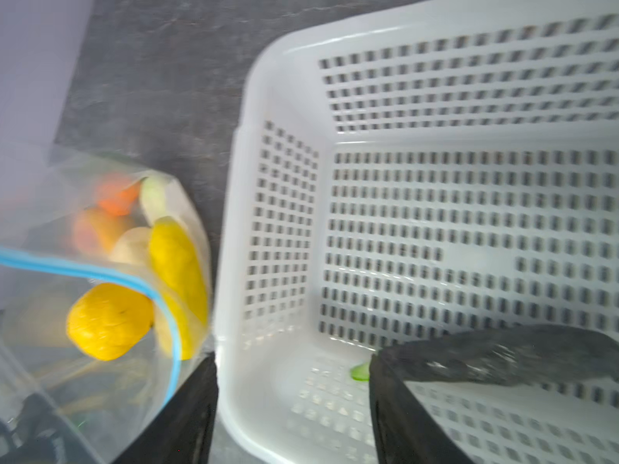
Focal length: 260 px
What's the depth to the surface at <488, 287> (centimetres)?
About 22.5 centimeters.
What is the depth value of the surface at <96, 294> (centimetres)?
It's 19.3 centimeters away.
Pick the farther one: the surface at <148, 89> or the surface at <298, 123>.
The surface at <148, 89> is deeper.
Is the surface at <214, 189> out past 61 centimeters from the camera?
No.
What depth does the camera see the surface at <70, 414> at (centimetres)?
It's about 37.9 centimeters away.
